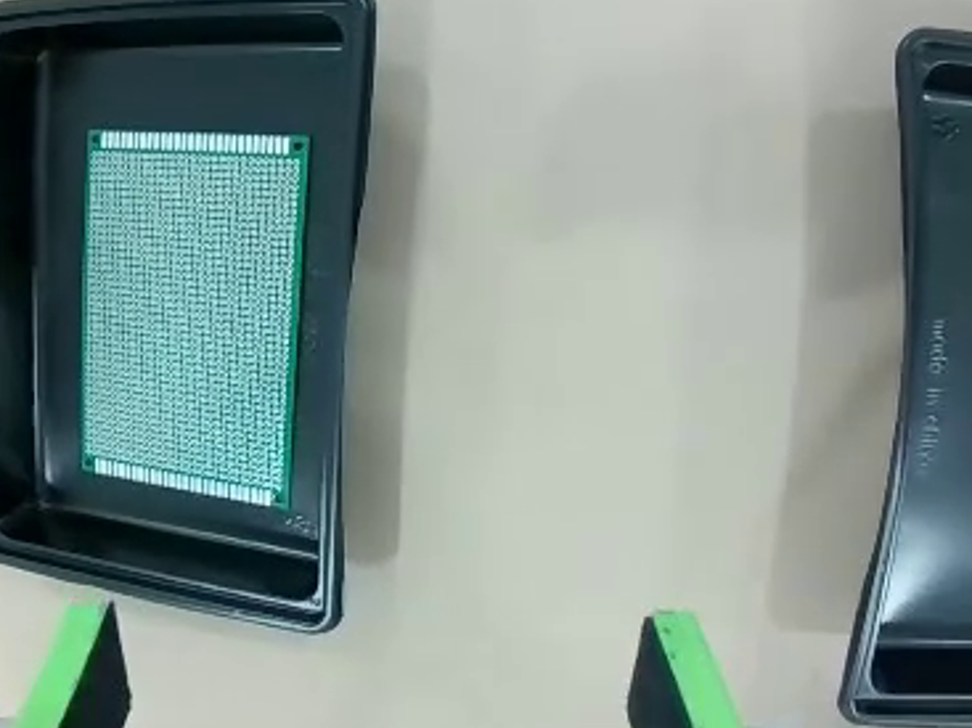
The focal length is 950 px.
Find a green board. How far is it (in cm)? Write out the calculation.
Pixel: (194, 316)
Edges: (185, 490), (199, 133)
Apparent size = sqrt((199 - 185)**2 + (490 - 133)**2) = 357 px
Actual size ~ 11.9 cm
Depth = focal length * actual size / apparent size = 950 * 11.9 / 357 = 31.7 cm
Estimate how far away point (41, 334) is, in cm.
32.2
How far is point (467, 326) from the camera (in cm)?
28.0
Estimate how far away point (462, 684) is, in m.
0.299
